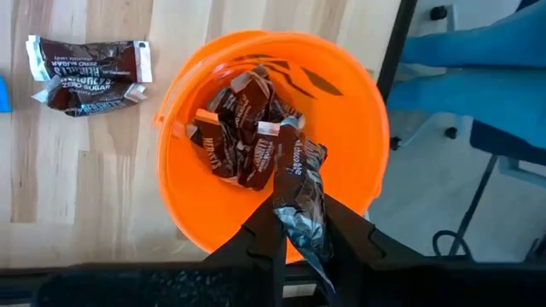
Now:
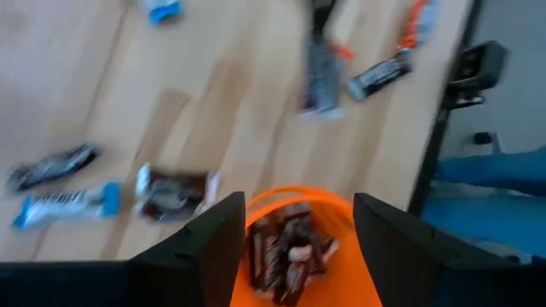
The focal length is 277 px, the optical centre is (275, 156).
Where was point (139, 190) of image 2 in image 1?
[36, 73]
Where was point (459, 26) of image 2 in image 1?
out of view
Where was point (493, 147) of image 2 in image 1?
[448, 23]
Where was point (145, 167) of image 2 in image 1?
[33, 42]
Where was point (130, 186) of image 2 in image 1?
[21, 68]
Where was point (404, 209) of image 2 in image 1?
[377, 73]
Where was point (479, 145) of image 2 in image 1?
[434, 21]
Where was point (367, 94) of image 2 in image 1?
out of view
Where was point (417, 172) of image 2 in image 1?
[392, 27]
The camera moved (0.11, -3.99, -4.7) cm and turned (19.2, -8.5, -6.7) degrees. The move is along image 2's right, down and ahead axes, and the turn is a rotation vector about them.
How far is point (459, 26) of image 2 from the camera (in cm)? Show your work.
Same point in image 1: out of view, so can't triangulate
Depth by eye ≈ 35.1 cm
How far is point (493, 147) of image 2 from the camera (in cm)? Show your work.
Same point in image 1: (448, 23)
Lens distortion: small
Corrected for the turn = (448, 23) rotated by (-19.2, 8.5, 6.7) degrees = (502, 139)
Disparity in x = 502 − 493 = 9 px, too small to triangulate
Depth by eye ≈ 125.4 cm
